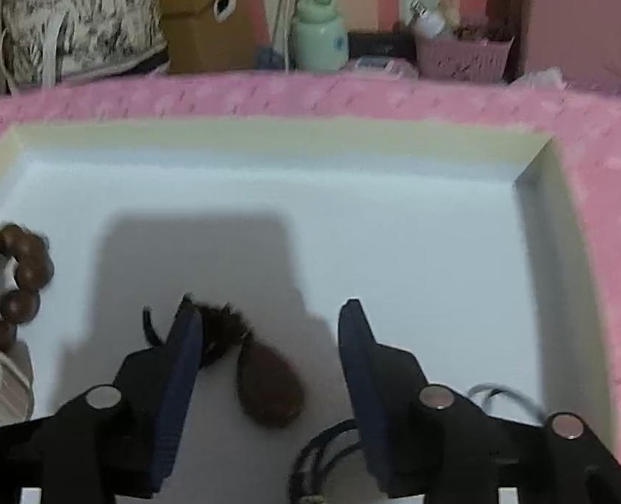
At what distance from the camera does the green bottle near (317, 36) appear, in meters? 0.816 metres
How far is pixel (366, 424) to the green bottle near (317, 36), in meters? 0.859 metres
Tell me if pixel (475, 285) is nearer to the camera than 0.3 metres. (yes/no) yes
